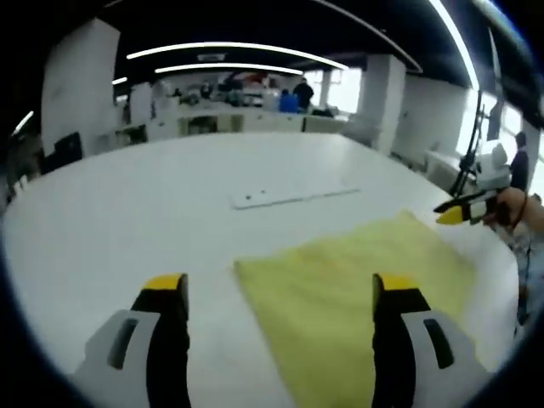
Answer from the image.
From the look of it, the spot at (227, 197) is 32 cm from the camera.
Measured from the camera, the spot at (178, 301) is 7 cm away.
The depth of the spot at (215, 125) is 405 cm.
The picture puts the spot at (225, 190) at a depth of 34 cm.
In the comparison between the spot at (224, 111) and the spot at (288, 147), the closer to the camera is the spot at (288, 147).
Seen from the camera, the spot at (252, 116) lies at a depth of 200 cm.
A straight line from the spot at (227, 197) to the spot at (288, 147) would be 39 cm long.
